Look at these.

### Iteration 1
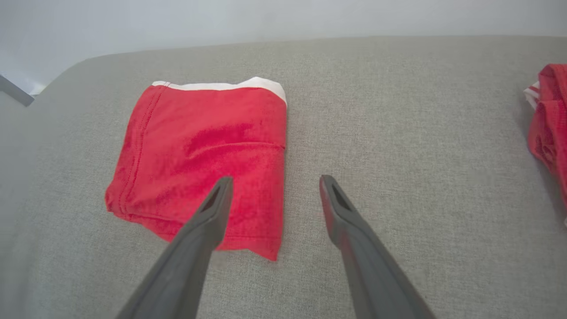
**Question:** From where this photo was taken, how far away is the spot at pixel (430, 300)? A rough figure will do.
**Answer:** Around 155mm.

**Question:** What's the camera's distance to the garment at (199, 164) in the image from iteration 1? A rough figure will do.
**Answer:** Around 203mm.

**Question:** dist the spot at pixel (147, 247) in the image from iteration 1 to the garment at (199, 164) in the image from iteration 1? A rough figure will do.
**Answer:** Around 101mm.


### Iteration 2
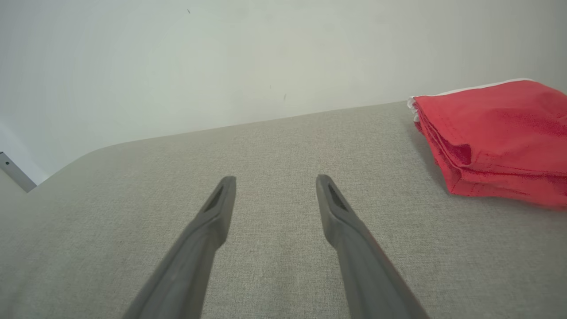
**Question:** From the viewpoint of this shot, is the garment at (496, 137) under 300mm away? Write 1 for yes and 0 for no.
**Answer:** 1

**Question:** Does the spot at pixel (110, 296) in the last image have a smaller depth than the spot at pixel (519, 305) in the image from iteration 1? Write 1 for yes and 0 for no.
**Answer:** 0

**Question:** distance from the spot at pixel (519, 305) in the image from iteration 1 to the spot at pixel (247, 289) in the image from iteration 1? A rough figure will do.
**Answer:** Around 203mm.

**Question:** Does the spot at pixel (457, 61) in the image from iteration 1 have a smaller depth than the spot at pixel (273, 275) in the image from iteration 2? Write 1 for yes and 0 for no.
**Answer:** 0

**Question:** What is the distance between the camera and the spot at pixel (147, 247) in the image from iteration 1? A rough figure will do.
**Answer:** Around 216mm.

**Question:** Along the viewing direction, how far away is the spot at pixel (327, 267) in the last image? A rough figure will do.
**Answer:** Around 177mm.

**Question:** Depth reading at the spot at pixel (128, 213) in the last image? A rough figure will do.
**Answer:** Around 283mm.

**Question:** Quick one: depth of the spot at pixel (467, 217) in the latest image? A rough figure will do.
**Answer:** Around 185mm.

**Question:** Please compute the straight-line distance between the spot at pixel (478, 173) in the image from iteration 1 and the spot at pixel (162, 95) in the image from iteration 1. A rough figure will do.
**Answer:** Around 319mm.

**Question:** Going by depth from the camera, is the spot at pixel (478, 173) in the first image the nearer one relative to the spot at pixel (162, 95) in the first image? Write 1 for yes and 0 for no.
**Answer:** 1

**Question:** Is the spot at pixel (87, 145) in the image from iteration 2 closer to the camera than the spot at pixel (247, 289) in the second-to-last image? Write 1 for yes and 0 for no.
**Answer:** 0

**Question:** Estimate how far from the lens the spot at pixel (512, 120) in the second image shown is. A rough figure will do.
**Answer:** Around 195mm.

